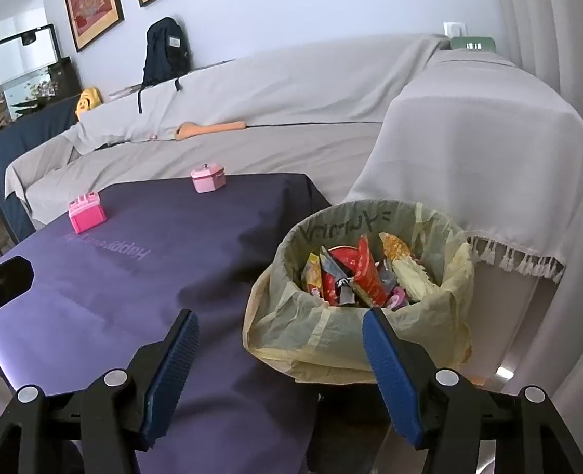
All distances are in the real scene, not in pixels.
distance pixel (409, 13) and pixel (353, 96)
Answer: 444 mm
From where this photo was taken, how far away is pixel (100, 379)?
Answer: 68 mm
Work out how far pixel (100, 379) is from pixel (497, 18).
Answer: 1335 mm
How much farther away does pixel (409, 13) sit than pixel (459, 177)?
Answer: 545 mm
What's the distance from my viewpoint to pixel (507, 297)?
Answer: 437 mm
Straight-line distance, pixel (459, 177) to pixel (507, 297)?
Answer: 230 mm
